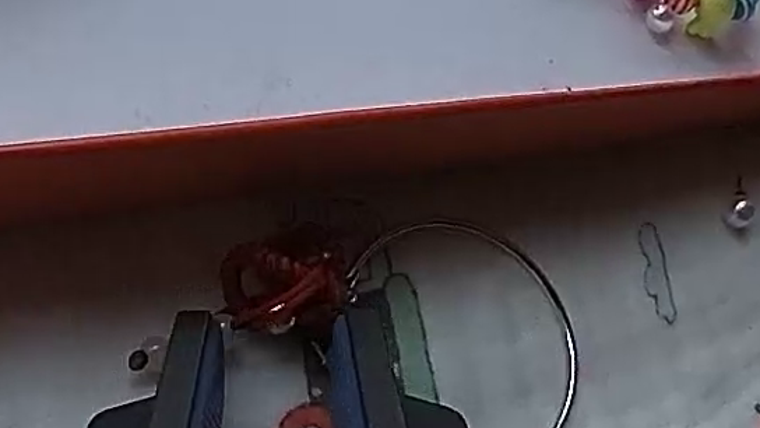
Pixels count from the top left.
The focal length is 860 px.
Input: the depth at the red charm at <278, 279> (inches)? No need to be exact. Answer in JSON.
Output: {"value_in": 6}
